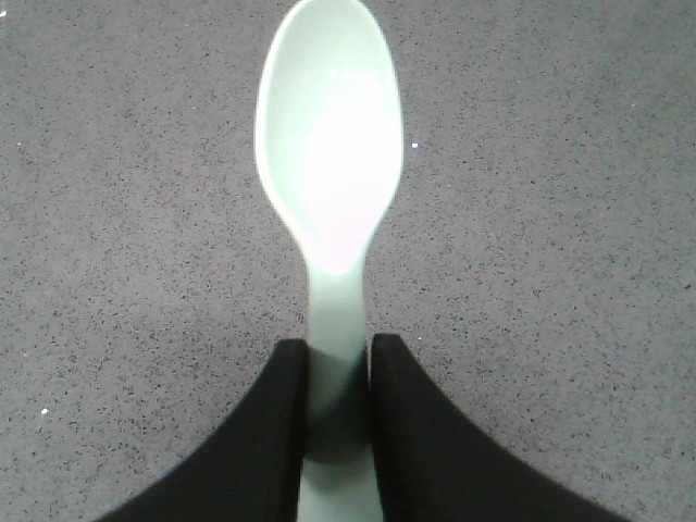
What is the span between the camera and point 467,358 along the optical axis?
423mm

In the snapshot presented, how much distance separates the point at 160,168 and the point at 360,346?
0.409m

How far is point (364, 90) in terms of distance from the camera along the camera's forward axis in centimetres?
12.4

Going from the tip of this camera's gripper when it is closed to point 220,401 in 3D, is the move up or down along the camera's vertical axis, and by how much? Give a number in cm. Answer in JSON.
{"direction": "down", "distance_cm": 9.1}

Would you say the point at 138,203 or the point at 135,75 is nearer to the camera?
the point at 138,203

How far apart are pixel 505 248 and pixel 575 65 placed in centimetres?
23.4

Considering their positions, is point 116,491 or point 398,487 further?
point 116,491

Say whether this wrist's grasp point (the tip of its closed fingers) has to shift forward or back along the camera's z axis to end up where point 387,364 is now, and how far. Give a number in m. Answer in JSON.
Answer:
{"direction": "back", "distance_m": 0.018}

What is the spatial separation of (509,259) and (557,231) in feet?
0.177

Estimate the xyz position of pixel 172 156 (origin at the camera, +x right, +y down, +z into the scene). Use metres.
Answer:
(-0.149, -0.074, 0.492)

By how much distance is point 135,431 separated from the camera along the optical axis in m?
0.389

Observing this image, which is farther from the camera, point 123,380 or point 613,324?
point 613,324

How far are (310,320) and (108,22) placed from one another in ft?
1.805

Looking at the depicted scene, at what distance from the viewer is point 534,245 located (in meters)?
0.469

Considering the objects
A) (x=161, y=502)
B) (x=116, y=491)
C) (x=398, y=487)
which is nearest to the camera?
(x=161, y=502)

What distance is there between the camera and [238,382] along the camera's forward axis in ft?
1.335

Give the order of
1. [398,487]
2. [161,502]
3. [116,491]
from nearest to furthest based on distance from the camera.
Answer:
[161,502] → [398,487] → [116,491]

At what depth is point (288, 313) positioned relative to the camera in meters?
0.432

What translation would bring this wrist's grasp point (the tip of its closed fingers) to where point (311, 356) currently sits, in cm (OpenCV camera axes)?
(-0.6, -0.4, -0.2)

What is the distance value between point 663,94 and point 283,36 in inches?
21.56

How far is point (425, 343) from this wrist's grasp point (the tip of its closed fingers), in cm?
31.9

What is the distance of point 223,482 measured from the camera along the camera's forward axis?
6.7cm

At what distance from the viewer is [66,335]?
0.417m

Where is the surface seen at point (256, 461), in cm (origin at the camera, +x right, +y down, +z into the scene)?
(-1.1, 3.0, 7.2)

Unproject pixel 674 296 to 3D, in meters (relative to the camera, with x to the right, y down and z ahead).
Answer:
(0.281, 0.049, 0.452)

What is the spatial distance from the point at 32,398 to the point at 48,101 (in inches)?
10.86

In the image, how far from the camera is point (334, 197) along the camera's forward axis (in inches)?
4.81
